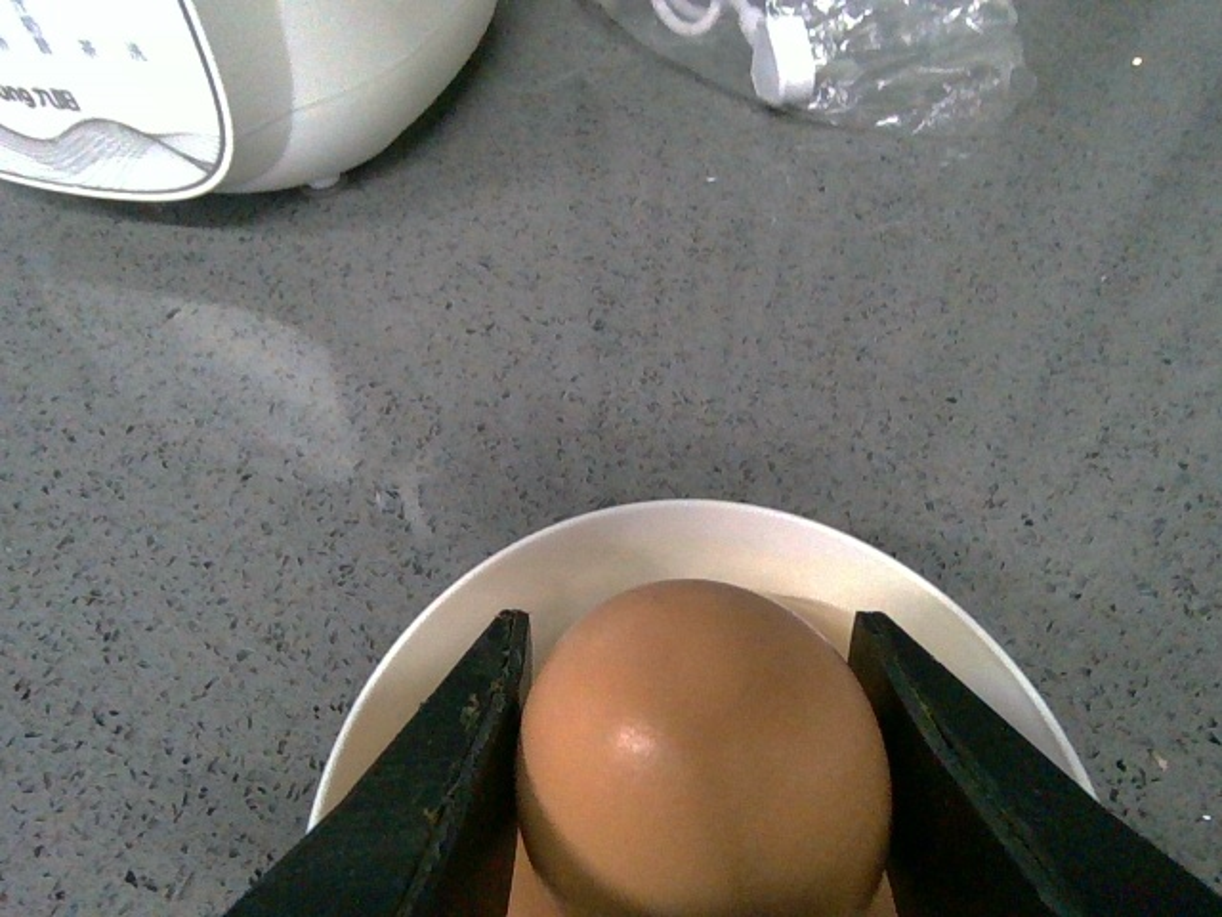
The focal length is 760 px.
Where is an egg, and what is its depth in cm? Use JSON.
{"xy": [701, 755], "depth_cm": 7.3}
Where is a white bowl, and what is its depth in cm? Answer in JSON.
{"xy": [587, 558], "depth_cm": 14.3}
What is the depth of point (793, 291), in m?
0.251
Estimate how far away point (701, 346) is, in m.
0.236
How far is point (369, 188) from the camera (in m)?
0.297
